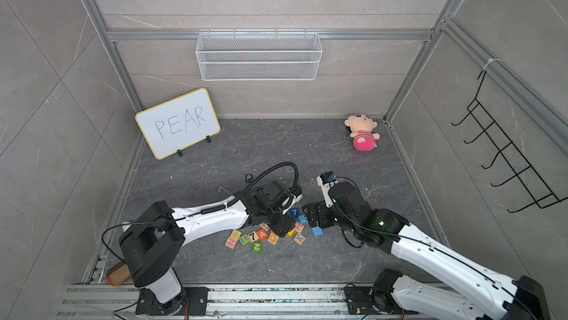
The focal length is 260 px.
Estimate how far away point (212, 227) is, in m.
0.524
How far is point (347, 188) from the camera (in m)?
0.602
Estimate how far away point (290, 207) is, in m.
0.748
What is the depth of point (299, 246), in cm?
85.4
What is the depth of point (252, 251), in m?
0.842
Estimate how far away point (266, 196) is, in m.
0.663
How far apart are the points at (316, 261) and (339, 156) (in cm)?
45.1
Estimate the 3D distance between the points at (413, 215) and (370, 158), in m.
0.264
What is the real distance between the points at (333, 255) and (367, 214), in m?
0.315
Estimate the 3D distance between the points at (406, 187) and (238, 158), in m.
0.674
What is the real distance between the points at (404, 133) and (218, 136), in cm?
86.6
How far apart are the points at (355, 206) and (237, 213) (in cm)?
26.9
